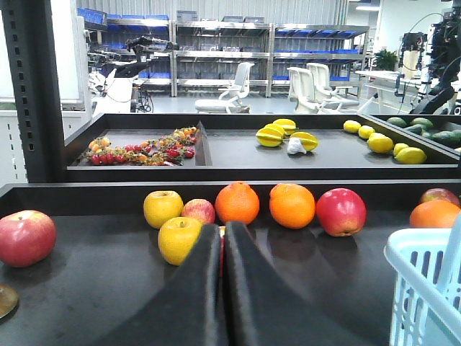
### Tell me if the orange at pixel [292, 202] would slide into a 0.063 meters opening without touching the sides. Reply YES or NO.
NO.

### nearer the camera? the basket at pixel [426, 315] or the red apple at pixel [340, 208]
The basket.

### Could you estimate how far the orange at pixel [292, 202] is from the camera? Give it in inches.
Around 27.5 inches.

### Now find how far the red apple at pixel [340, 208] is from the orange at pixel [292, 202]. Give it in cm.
Around 8.9 centimeters.

